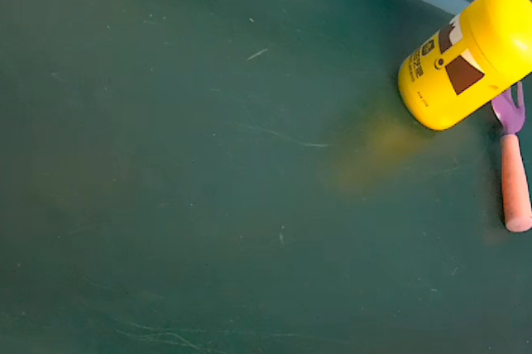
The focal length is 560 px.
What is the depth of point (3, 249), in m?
0.246
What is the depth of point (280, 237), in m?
0.344
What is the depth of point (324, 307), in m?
0.346
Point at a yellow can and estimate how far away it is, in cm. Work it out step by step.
Pixel: (486, 51)
Edges: (446, 25), (499, 93)
Size in the image = sqrt((499 - 446)^2 + (93 - 25)^2) = 86 px
Real size: about 6.6 cm
Depth = focal length * real size / size in the image = 560 * 6.6 / 86 = 43.0 cm
